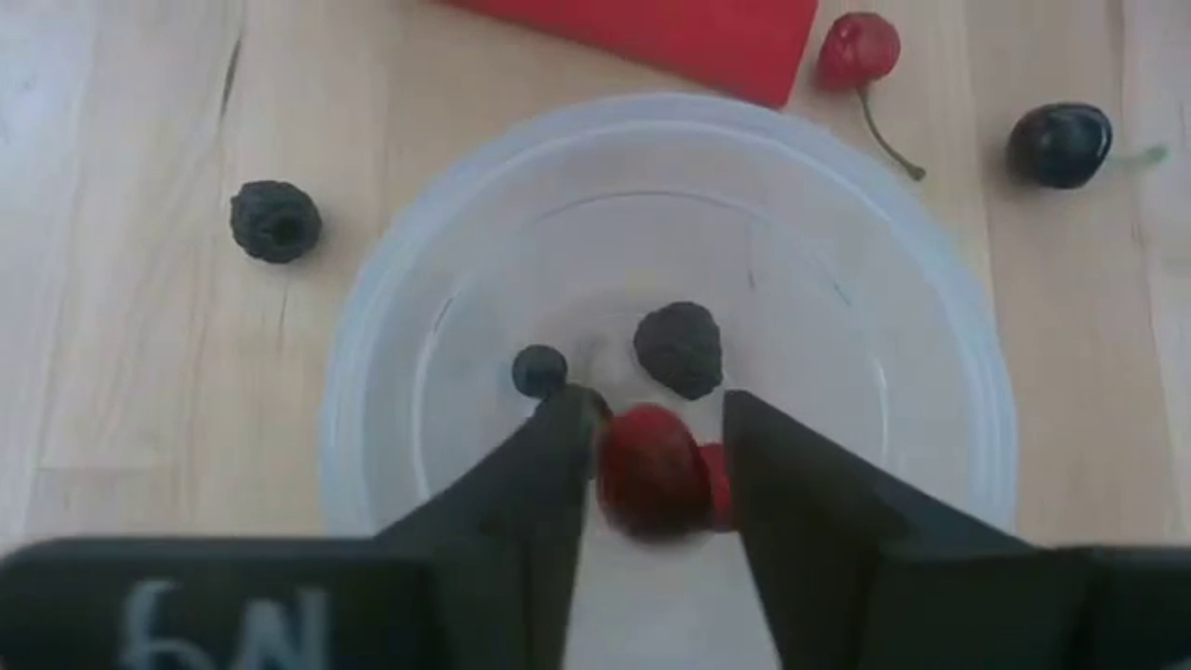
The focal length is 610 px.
Is the blackberry near (276, 220)'s width under 3.9cm? Yes or no?
yes
Is the red cherry near (650, 471)'s width under 4cm? Yes or no?
yes
Which is closest to the camera between the red cherry near (650, 471) and the blackberry near (276, 220)? Answer in a sentence.
The red cherry sits closer.
Please report the distance between the lens and the dark cherry near (1061, 144). Roughly is fine. Answer in a sentence.
It's about 18cm away.
